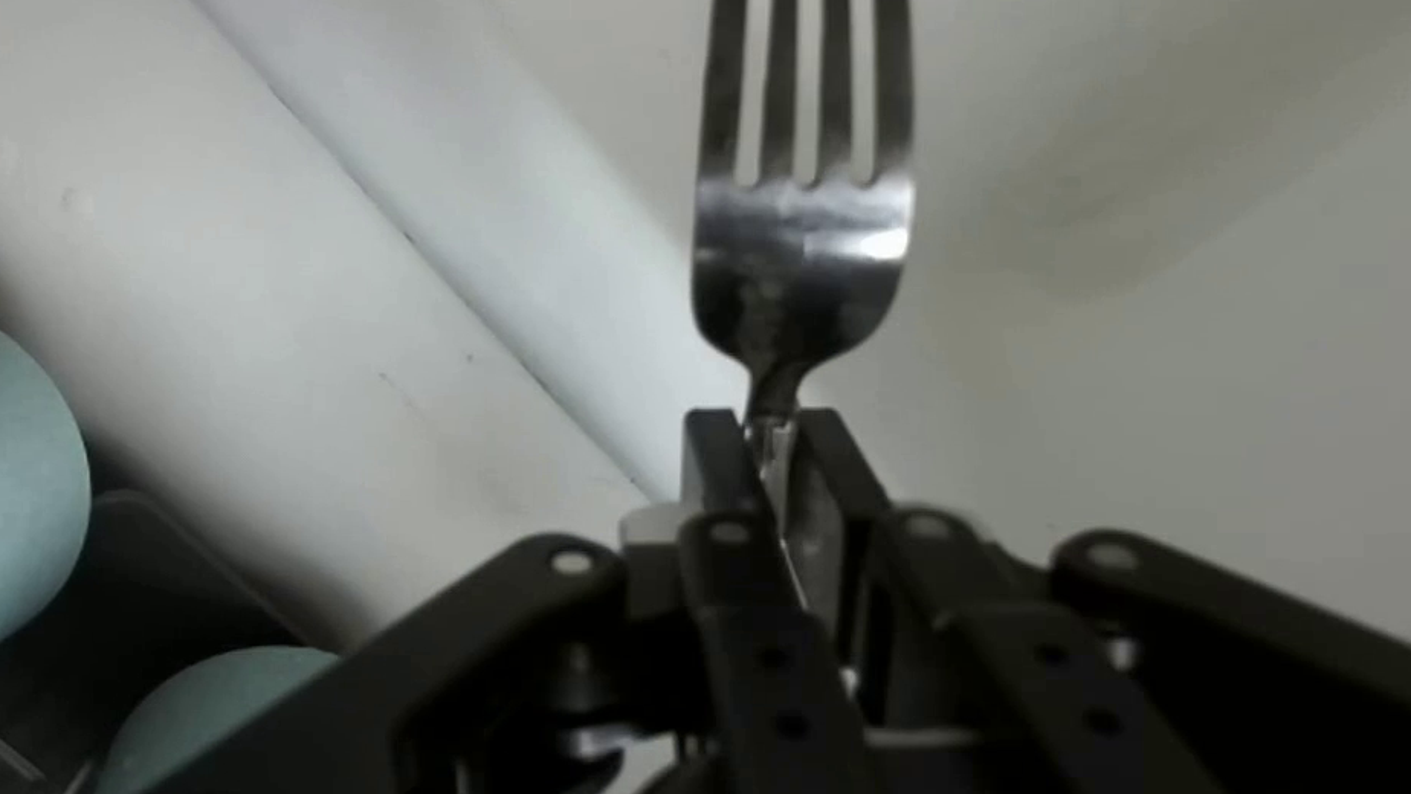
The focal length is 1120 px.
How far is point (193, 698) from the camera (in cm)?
25.5
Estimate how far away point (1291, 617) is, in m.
0.11
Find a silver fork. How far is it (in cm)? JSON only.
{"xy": [797, 240], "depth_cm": 16.0}
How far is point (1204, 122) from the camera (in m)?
0.37
